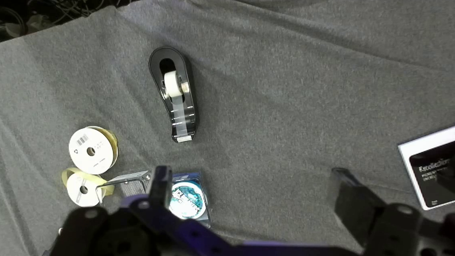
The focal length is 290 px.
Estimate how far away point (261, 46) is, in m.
0.499
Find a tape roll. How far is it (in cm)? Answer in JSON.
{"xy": [80, 182], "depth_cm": 63.8}
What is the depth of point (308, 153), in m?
0.532
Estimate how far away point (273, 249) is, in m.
0.096
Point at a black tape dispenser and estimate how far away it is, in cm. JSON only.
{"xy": [170, 65], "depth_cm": 52.5}
